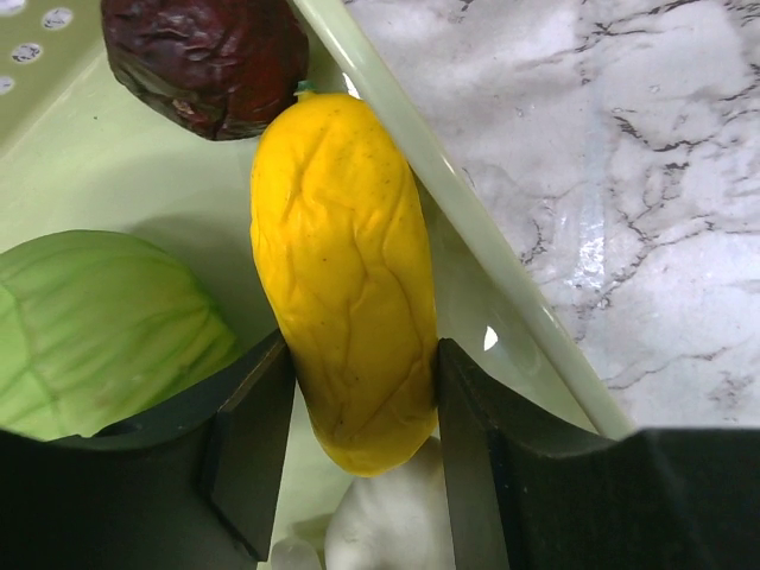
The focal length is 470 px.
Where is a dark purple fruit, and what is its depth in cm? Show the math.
Pixel: (208, 59)
Edge pixels: (112, 70), (306, 70)
Apparent span = 306 - 112 = 194 px
Real span: about 4.9 cm
Distance from the camera = focal length * real span / apparent span = 470 * 4.9 / 194 = 11.9 cm
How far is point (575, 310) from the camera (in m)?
0.169
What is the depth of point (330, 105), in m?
0.112
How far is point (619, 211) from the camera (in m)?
0.157
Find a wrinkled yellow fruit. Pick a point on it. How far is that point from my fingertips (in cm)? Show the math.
Where the fingertips would meet: at (363, 349), depth: about 14.9 cm
Wrinkled yellow fruit: at (337, 226), depth: about 11.1 cm
Ahead = object depth - fingertip depth = 11.1 - 14.9 = -3.8 cm
Right of the fingertips: about -0.4 cm
Down from the fingertips: about -3.4 cm
Distance = sqrt(ahead^2 + right^2 + down^2) = sqrt((-3.8)^2 + (-0.4)^2 + (-3.4)^2) = 5.1 cm
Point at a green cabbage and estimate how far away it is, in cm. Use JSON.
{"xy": [95, 325], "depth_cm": 10.8}
